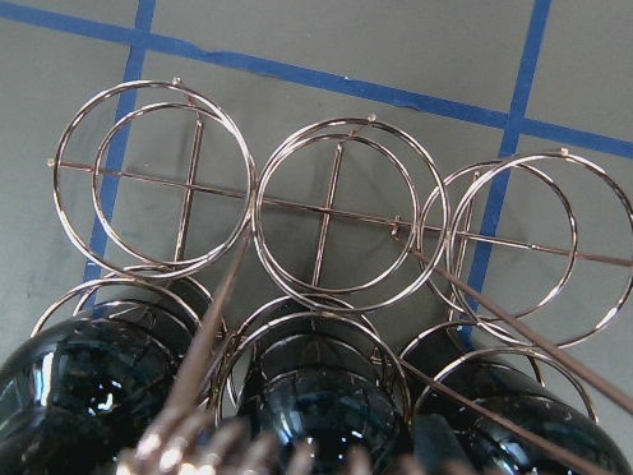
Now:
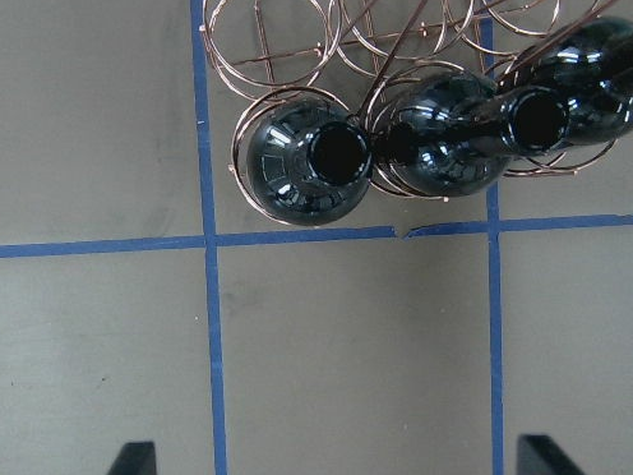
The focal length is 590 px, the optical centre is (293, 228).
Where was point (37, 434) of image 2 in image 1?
out of view
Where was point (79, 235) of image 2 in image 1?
out of view
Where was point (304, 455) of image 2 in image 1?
out of view
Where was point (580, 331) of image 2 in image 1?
out of view
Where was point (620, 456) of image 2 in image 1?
out of view
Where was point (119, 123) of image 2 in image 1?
out of view
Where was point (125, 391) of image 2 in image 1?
out of view
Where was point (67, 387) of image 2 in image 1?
out of view
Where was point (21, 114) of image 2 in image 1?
out of view
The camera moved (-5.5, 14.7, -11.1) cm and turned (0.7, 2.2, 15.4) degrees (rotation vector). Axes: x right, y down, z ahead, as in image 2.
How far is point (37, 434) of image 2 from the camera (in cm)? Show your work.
Same point in image 1: out of view, so can't triangulate
Depth ~ 48.6 cm
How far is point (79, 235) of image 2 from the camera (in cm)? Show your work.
Same point in image 1: out of view, so can't triangulate
Depth ~ 47.8 cm
